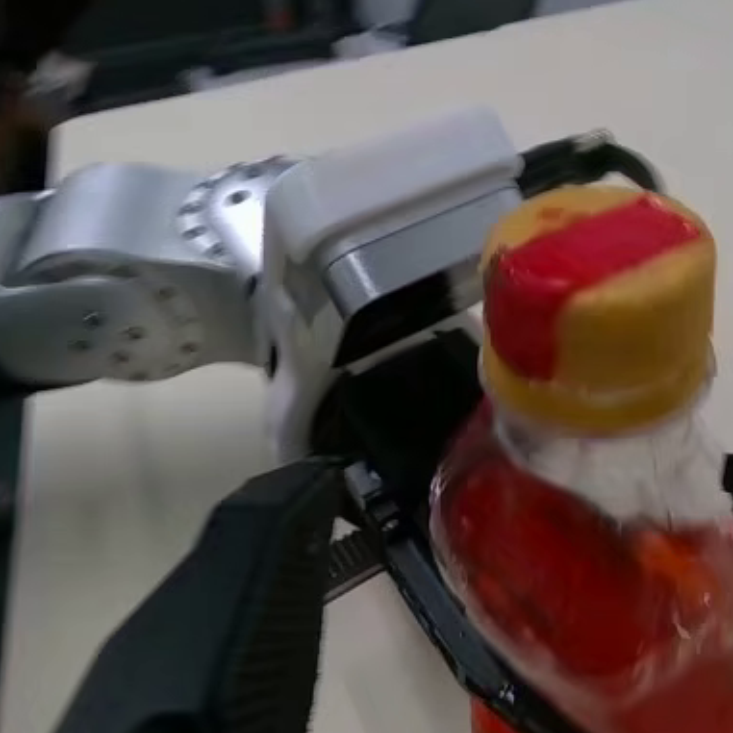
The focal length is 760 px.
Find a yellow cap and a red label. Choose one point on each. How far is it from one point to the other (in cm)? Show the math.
Yellow cap: pixel (597, 272), depth ≈ 8.5 cm
Red label: pixel (533, 278), depth ≈ 8.7 cm
Gap across the image ≈ 0.7 cm
Depth gap = 8.7 − 8.5 = 0.2 cm
Straight-line distance = √(gap across the image² + depth gap²) = √(0.7² + 0.2²) = 0.7 cm
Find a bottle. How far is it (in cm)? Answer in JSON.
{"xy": [618, 620], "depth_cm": 11.3}
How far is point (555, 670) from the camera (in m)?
0.119
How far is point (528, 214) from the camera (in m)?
0.095
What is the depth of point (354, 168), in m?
0.136
